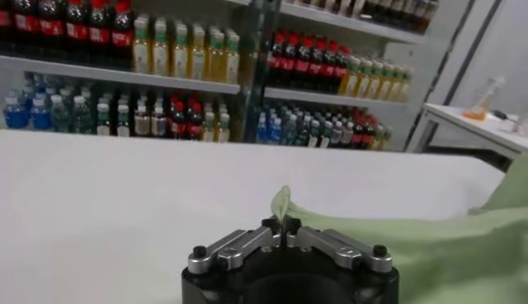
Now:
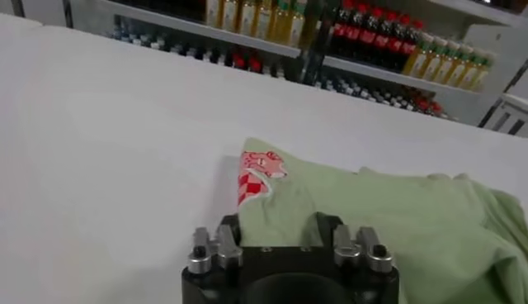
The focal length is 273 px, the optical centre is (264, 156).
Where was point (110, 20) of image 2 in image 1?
[20, 75]
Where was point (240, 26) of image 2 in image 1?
[174, 69]
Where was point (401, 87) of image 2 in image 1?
[339, 106]
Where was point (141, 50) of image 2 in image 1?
[61, 140]
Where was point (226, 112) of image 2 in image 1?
[177, 212]
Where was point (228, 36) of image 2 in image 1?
[162, 81]
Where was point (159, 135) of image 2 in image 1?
[99, 279]
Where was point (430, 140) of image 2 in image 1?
[384, 183]
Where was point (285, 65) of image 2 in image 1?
[226, 100]
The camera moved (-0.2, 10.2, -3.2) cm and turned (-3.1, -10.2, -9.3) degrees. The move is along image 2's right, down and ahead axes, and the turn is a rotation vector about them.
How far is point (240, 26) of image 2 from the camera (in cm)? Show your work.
Same point in image 1: (174, 69)
Lens distortion: small
Without the rotation = (174, 69) rotated by (3.1, 10.2, 9.3) degrees = (240, 47)
Parallax in y = 47 - 26 = 21 px
Pixels from centre = 47 - 156 = -109 px
Depth = (focal length * move down - pixels from centre * move ahead) / parallax = (273 * 10.2 - (-109) * (-3.2)) / 21 = (2784.6 - 348.8) / 21 = 2435.8 / 21 = 116.0 cm
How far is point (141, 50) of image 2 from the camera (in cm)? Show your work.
Same point in image 1: (61, 140)
Lens distortion: small
Without the rotation = (61, 140) rotated by (3.1, 10.2, 9.3) degrees = (133, 102)
Parallax in y = 102 - 50 = 52 px
Pixels from centre = 102 - 156 = -54 px
Depth = (focal length * move down - pixels from centre * move ahead) / parallax = (273 * 10.2 - (-54) * (-3.2)) / 52 = (2784.6 - 172.8) / 52 = 2611.8 / 52 = 50.2 cm
